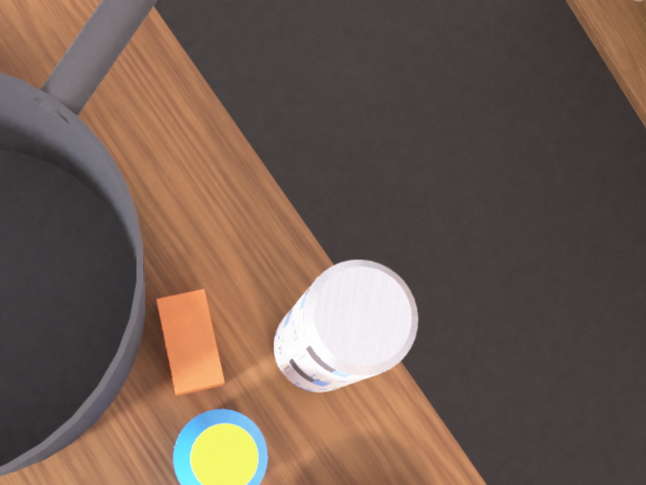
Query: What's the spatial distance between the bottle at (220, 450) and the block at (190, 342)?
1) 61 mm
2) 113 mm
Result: 2
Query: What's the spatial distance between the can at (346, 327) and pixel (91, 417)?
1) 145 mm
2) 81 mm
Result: 1
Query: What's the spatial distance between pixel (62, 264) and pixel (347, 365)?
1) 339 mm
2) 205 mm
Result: 2
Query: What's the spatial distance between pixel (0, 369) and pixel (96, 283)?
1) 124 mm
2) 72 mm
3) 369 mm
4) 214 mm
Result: 2
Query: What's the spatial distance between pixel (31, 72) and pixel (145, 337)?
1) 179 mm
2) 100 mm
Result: 1
